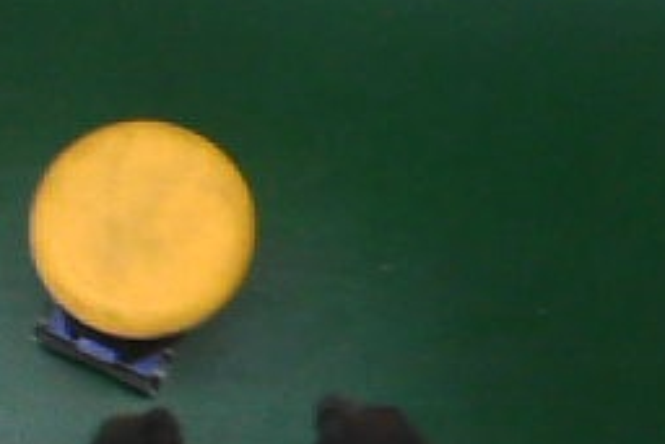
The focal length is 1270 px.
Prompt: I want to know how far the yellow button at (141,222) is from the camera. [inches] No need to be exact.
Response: 9 in

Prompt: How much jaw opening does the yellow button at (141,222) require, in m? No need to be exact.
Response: 0.04 m

